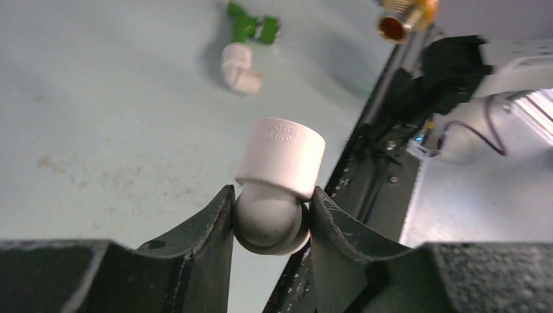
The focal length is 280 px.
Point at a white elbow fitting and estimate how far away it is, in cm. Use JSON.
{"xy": [277, 173], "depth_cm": 11.5}
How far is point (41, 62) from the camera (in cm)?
30.1
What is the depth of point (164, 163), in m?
0.313
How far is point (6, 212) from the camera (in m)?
0.247
